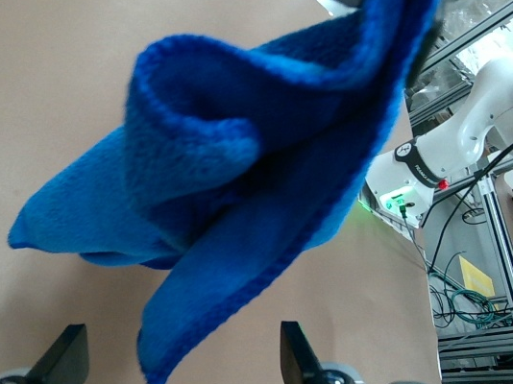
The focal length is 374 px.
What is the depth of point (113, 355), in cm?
44.2
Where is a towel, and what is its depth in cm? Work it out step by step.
Pixel: (253, 151)
Endpoints: (165, 37), (344, 219)
Size in pixels = sqrt((344 - 165)^2 + (219 - 37)^2) = 255 px
Real size: about 6.4 cm
Depth = focal length * real size / size in pixels = 374 * 6.4 / 255 = 9.4 cm
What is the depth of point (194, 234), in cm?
13.2
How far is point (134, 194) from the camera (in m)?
0.11
